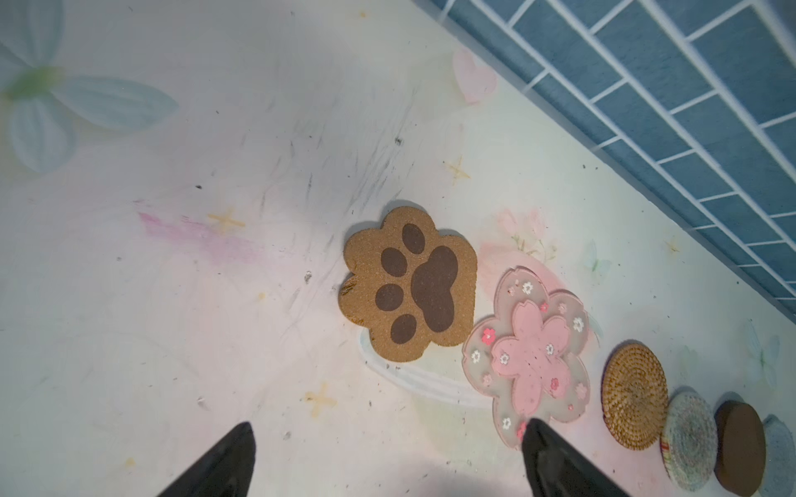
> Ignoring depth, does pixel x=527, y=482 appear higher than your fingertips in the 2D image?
no
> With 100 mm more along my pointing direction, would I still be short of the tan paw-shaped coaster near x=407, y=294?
yes
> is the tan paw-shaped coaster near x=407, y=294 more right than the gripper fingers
yes
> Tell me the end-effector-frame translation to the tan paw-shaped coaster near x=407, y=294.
15 mm to the right, 38 mm down and 133 mm forward
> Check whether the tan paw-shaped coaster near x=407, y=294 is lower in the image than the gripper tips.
no
